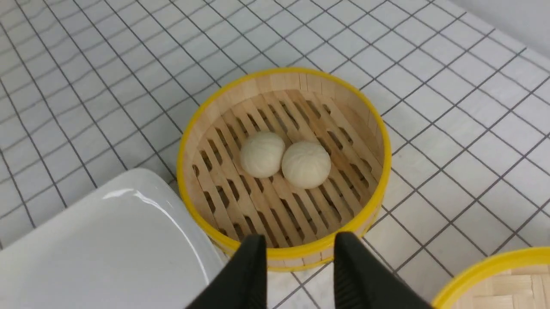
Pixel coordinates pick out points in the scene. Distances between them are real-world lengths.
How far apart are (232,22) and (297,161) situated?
0.319m

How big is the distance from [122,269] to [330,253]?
0.224 meters

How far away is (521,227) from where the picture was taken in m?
0.406

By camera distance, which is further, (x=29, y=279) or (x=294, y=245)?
(x=29, y=279)

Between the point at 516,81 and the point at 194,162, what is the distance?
1.369 feet

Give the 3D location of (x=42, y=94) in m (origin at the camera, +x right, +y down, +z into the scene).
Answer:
(-0.353, -0.099, 0.575)

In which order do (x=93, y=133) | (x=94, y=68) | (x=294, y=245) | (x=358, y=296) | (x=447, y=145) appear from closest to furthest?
1. (x=358, y=296)
2. (x=294, y=245)
3. (x=447, y=145)
4. (x=93, y=133)
5. (x=94, y=68)

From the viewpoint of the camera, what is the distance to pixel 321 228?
0.393 metres

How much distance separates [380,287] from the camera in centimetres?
8.3

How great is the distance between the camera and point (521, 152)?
45.0cm

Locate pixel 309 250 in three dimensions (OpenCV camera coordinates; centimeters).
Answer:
(2.3, 8.1, 35.2)

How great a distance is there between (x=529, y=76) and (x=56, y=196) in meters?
0.615

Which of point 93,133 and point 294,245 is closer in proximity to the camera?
point 294,245

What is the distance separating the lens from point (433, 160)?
45.6 cm

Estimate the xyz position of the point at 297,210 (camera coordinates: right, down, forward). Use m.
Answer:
(0.015, 0.052, 0.406)

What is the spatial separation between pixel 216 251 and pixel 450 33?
43.8cm

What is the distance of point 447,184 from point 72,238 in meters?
0.427

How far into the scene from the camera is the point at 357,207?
40.1cm

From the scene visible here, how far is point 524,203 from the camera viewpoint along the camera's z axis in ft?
1.377

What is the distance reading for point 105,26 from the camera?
0.637 m

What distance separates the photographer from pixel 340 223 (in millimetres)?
394

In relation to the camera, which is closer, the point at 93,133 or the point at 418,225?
the point at 418,225

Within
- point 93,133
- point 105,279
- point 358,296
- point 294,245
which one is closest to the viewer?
point 358,296
